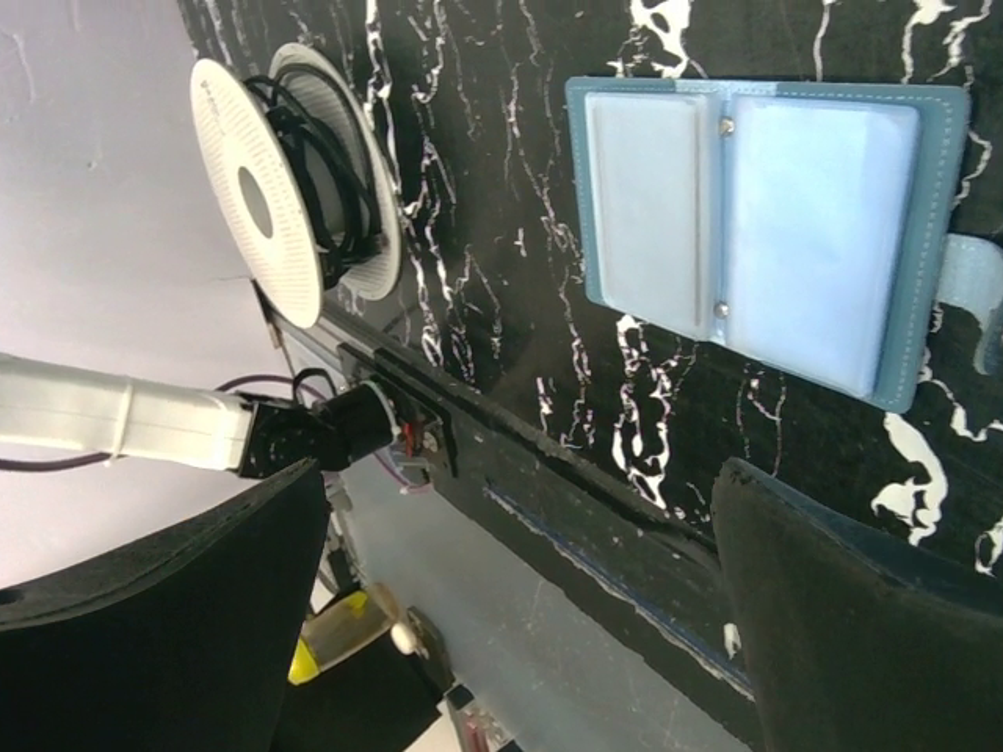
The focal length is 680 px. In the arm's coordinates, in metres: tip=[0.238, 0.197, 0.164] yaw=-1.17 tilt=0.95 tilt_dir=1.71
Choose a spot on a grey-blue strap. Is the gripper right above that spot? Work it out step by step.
Grey-blue strap: pixel (975, 289)
Going straight down, the gripper lands at: (867, 281)
Gap right in the image ≈ 0.028 m
Gap up in the image ≈ 0.007 m
Image right, in the arm's axes = (cos(yaw), sin(yaw)) = (cos(-1.17), sin(-1.17)) = (0.390, -0.921)
Image up, in the arm's axes = (-sin(yaw), cos(yaw)) = (0.921, 0.390)
Move = gap right × image right + gap up × image up = 0.028 × (0.390, -0.921) + 0.007 × (0.921, 0.390) = (0.017, -0.023) m
Goal = tip + move = (0.238, 0.197) + (0.017, -0.023) = (0.255, 0.174) m
Length of the move = √(0.017² + (-0.023)²) = 0.029 m
Lined up (within 0.02 m)? 0.029 ≥ 0.02, so no
